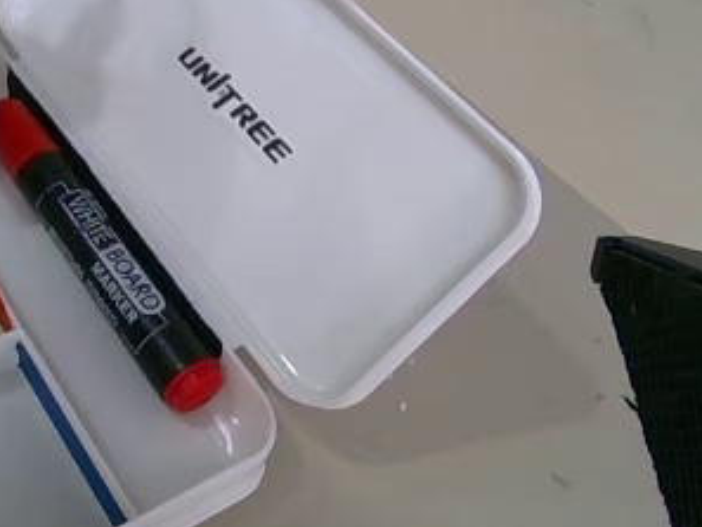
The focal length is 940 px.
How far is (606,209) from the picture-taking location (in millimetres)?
376

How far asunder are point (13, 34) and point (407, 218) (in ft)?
0.516

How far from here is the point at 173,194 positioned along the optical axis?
0.273m

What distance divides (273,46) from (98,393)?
0.110m

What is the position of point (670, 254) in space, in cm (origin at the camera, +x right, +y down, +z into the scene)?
(3.1, -0.1, 9.7)

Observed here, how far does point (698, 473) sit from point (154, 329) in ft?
0.576

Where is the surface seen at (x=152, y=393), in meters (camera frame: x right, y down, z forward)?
(-0.053, 0.035, 0.249)

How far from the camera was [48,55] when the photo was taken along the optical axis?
0.976ft

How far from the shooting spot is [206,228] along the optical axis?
26.7cm

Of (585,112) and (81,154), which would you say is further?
(585,112)

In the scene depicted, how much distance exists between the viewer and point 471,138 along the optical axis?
240mm

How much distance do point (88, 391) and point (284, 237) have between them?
67mm

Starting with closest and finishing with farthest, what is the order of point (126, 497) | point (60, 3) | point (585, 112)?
1. point (126, 497)
2. point (60, 3)
3. point (585, 112)

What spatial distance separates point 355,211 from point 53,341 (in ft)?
0.294

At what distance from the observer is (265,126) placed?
0.867ft

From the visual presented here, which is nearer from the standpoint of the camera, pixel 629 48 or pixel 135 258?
pixel 135 258

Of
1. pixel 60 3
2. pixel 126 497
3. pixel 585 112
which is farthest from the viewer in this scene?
pixel 585 112

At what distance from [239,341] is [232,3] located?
10.1 cm

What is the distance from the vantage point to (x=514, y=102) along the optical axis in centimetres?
41.1

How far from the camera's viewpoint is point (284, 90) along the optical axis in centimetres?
26.3

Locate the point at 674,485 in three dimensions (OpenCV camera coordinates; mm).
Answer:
(29, 20, 91)

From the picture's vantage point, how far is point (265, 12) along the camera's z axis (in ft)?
0.883

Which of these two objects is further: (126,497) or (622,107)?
(622,107)
